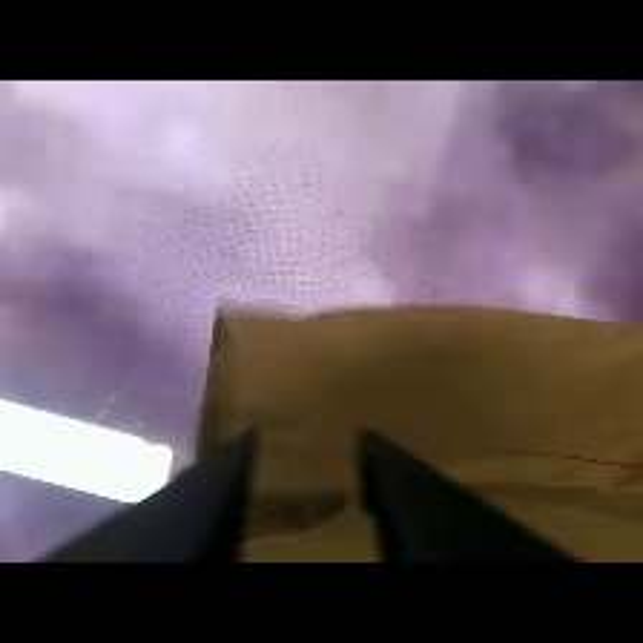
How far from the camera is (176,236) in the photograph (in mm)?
271

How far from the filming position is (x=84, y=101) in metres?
0.26

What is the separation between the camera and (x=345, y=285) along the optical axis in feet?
0.91

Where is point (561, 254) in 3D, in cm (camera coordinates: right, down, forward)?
(10.8, -3.3, 28.5)

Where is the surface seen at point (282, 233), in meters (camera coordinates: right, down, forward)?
(-0.007, -0.039, 0.274)

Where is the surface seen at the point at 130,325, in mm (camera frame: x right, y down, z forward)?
(-66, -3, 271)

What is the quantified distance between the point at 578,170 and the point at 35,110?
0.714 ft

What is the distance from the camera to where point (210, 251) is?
272mm

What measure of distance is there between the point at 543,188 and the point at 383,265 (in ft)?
0.24

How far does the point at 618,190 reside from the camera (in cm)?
28.7

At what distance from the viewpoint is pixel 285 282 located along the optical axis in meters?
0.28

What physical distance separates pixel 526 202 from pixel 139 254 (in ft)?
0.52

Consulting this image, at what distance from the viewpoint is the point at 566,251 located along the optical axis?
0.937ft

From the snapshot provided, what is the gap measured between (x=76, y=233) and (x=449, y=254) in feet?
0.49

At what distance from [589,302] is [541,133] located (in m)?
0.07

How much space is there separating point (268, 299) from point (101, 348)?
6.8cm

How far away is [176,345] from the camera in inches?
10.74

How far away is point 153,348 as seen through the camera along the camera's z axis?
0.27 m
